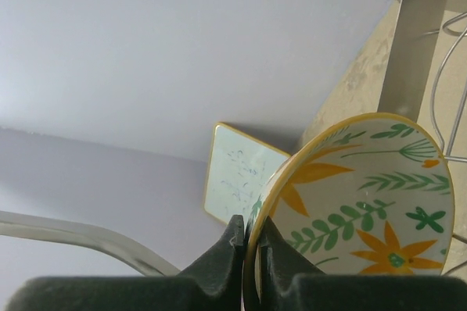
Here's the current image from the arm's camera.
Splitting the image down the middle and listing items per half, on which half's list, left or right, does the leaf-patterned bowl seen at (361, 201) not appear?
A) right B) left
B) left
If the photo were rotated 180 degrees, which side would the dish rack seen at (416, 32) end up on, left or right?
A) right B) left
B) left
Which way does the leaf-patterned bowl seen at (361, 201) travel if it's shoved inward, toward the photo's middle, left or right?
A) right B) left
B) left
